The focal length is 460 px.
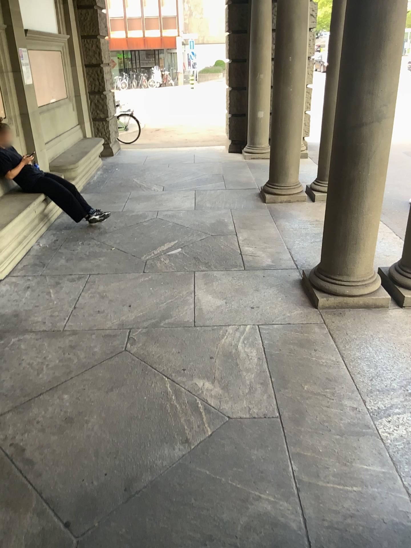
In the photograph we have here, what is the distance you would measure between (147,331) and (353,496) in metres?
1.82

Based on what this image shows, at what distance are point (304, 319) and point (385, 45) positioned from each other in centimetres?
199

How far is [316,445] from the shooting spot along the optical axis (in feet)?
7.89

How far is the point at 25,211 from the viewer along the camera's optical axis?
472 centimetres

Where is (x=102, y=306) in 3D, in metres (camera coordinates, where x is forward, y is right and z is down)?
(3.81, -0.85, 0.32)

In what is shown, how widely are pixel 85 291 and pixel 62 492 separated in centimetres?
212

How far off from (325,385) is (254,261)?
195 centimetres

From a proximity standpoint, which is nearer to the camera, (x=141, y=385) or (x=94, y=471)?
(x=94, y=471)

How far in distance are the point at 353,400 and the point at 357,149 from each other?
1.75m

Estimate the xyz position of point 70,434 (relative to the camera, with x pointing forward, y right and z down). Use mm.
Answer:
(2500, -734, 912)

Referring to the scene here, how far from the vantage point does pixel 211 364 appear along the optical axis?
3.06 metres

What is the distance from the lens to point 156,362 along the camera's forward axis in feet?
10.1

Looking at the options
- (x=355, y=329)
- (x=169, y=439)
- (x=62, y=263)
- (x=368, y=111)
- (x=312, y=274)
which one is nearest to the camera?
(x=169, y=439)

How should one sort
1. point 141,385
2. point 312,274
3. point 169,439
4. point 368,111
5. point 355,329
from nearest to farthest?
point 169,439 → point 141,385 → point 368,111 → point 355,329 → point 312,274

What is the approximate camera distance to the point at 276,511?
2061 mm

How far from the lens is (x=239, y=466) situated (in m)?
2.29

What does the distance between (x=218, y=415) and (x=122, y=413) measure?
21.9 inches

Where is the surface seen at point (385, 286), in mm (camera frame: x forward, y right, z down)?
(3902, 1544, 161)

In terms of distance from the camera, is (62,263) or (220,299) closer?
(220,299)

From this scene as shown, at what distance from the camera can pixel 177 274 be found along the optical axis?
4352 millimetres

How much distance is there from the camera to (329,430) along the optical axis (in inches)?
98.2

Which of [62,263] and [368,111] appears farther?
[62,263]

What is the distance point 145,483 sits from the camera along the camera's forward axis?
2197 millimetres
